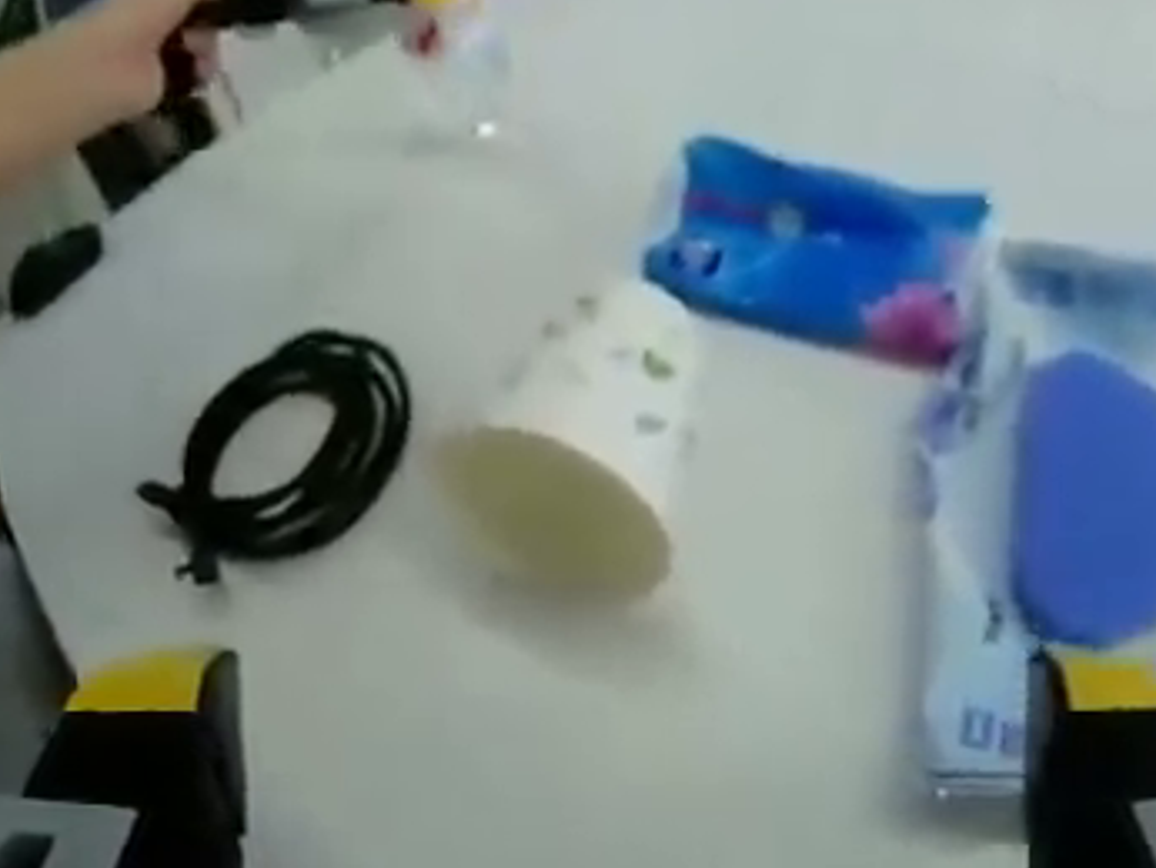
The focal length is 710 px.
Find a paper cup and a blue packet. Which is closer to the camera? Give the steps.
Paper cup: pixel (569, 465), depth: about 16.5 cm
Blue packet: pixel (793, 248), depth: about 27.9 cm
Depths: 16.5 < 27.9
Closer: paper cup
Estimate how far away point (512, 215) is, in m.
0.36
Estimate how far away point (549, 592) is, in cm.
20.5
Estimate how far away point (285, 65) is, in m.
1.84
